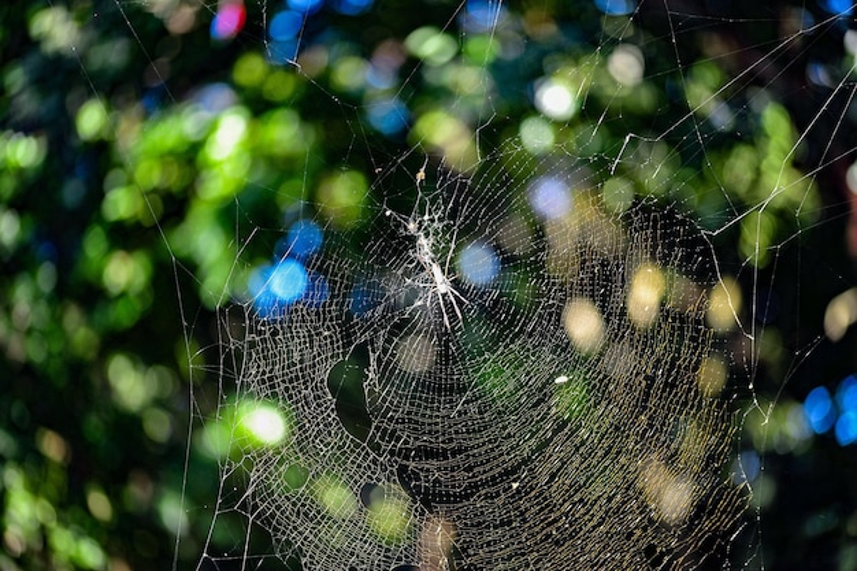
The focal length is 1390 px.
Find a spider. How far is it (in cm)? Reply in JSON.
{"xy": [436, 270], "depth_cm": 40.8}
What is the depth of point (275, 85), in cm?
34.1
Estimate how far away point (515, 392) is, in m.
0.395
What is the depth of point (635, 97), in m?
0.342
